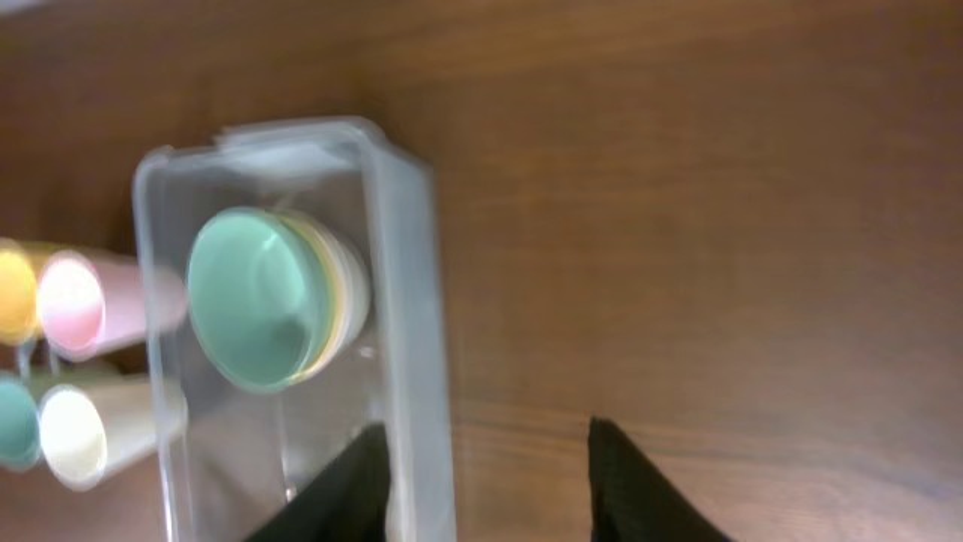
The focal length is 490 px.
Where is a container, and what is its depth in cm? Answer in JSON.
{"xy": [246, 450], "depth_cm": 40.1}
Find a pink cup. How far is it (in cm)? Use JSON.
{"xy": [92, 310], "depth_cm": 38.4}
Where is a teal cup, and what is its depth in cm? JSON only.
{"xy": [259, 285], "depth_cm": 38.5}
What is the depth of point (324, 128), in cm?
27.9
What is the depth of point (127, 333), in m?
0.393
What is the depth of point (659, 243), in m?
0.311
